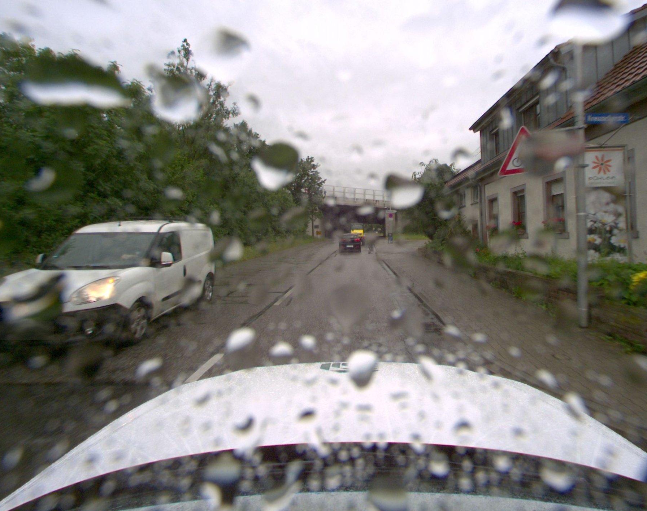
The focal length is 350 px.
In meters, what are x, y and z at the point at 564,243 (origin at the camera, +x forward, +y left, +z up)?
(9.33, -6.69, 0.34)

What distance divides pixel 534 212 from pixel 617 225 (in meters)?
4.69

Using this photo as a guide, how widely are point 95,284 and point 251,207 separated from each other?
82.0 feet

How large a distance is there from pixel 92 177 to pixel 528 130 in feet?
34.3

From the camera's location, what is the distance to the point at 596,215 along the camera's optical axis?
649cm

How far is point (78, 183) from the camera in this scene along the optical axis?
8811 mm

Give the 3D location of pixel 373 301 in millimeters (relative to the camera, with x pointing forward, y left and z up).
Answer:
(7725, -1103, -975)

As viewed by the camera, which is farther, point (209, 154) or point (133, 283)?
point (209, 154)

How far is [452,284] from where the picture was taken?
895 cm

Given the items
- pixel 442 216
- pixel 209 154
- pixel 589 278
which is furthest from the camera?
pixel 209 154

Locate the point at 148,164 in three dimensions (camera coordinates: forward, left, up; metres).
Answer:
(12.87, 6.32, 3.29)

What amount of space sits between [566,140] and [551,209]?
2.16 metres

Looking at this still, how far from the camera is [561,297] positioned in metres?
5.72

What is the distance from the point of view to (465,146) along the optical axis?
559 cm

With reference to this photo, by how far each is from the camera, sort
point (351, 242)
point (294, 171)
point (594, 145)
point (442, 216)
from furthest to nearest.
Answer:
point (294, 171) > point (351, 242) > point (442, 216) > point (594, 145)

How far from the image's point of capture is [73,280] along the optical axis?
4.62m

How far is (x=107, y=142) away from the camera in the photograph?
341 inches

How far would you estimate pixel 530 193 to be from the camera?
36.3 ft

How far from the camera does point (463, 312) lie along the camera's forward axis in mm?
6150

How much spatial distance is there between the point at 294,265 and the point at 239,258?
4379mm

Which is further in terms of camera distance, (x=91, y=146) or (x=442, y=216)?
(x=442, y=216)

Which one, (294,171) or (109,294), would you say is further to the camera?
(294,171)

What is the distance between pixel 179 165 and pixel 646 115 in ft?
60.8
